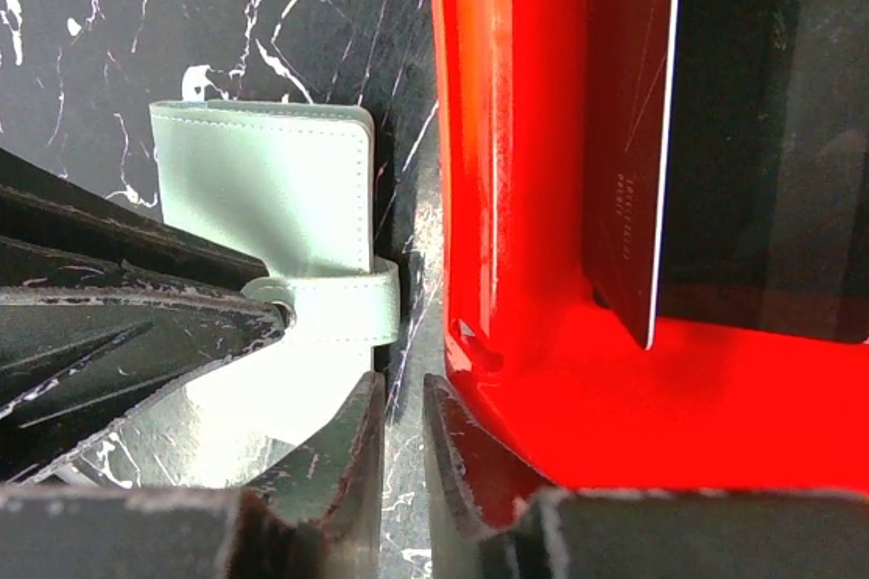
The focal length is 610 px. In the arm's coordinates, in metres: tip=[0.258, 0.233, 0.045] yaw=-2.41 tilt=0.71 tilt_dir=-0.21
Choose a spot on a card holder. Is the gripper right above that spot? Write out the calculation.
Card holder: at (267, 179)
Going straight down, the gripper lands at: (458, 346)
Gap right in the image ≈ -0.051 m
Gap up in the image ≈ 0.048 m
Image right, in the arm's axes = (cos(yaw), sin(yaw)) = (cos(-2.41), sin(-2.41)) = (-0.744, -0.668)
Image up, in the arm's axes = (-sin(yaw), cos(yaw)) = (0.668, -0.744)
Move = gap right · image right + gap up · image up = -0.051 · (-0.744, -0.668) + 0.048 · (0.668, -0.744) = (0.070, -0.002) m
New position = tip + move = (0.258, 0.233) + (0.070, -0.002) = (0.328, 0.231) m
Length of the move = √(0.070² + (-0.002)²) = 0.070 m
Lined up (within 0.02 m)? 0.070 ≥ 0.02, so no
